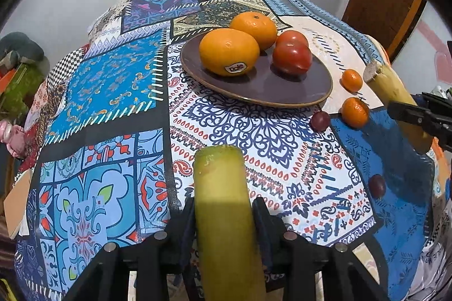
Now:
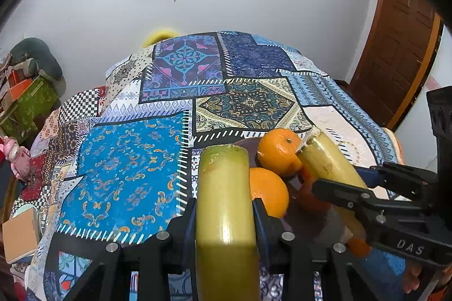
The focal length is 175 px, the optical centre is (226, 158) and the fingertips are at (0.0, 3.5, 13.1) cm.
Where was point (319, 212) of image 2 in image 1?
[298, 70]
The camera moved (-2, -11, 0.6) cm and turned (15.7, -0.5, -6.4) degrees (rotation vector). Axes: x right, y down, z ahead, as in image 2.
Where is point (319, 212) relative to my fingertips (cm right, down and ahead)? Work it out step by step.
Match in image 1: (298, 70)
Lens distortion: too large to triangulate
Depth by eye ≈ 18.2 cm
Right of the camera ≈ 11.1 cm
Down from the camera ≈ 6.5 cm
Offset = (right, down, depth) - fingertips = (11.1, 6.5, 18.2) - (0.0, 3.5, 13.1) = (11.1, 3.0, 5.1) cm
If I closed now, would that point be between the fingertips? no
